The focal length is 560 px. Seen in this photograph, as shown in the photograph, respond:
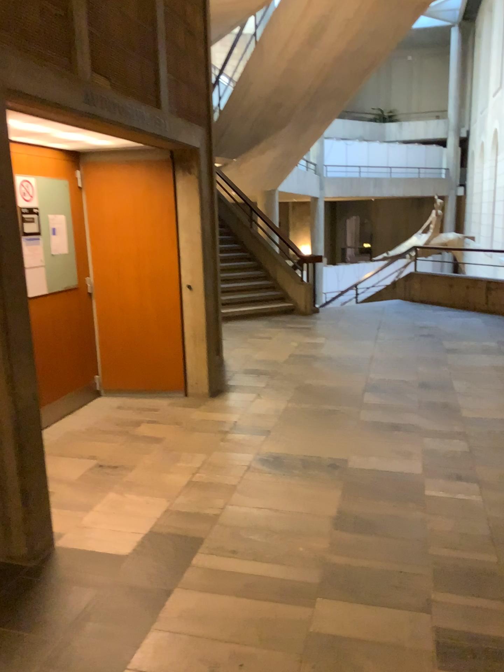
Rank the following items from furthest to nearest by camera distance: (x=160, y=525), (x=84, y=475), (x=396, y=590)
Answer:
(x=84, y=475)
(x=160, y=525)
(x=396, y=590)

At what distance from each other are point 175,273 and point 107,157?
1072 millimetres

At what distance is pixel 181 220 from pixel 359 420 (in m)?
2.14

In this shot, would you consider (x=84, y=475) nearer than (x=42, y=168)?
Yes

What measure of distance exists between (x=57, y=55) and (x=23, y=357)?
1.78 metres

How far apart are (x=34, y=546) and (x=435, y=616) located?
1771 millimetres

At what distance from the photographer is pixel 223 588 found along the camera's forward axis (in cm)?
234

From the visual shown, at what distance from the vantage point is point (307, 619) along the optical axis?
215 centimetres

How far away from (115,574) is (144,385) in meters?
2.59

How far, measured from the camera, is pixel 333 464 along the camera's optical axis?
3.47m

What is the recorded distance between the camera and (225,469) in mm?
3439

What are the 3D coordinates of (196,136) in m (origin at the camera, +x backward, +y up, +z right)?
(-4.45, 1.53, -0.43)

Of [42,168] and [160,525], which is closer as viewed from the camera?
[160,525]

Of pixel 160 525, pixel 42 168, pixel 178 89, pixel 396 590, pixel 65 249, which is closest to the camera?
pixel 396 590

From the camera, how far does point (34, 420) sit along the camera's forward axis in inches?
99.3

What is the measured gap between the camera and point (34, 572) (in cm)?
247

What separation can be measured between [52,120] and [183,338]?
2.20 metres

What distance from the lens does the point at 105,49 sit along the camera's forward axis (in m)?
3.70

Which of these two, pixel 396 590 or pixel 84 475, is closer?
pixel 396 590

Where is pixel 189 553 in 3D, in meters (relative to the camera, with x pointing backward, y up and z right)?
(-2.59, -1.05, -0.29)

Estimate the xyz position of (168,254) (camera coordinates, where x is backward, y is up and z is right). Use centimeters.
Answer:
(-470, 62, -70)

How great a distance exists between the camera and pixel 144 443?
3.86m

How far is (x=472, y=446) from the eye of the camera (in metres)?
3.66
